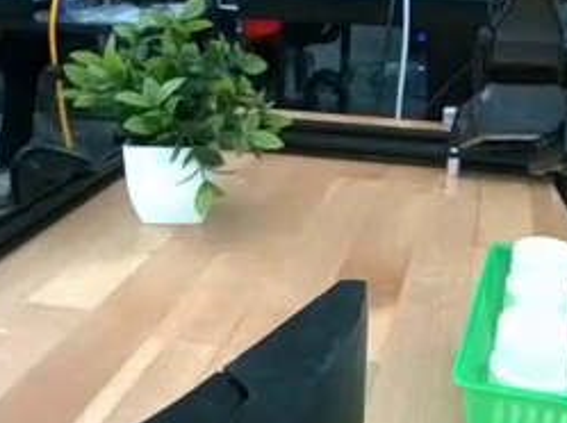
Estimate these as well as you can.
Which side of the image has the white plant pot seen at <165, 180> in it, right or left? Answer: left
Rotate the picture 90 degrees anticlockwise: which edge, bottom or top, is the white plant pot seen at <165, 180> now closer to? Answer: bottom
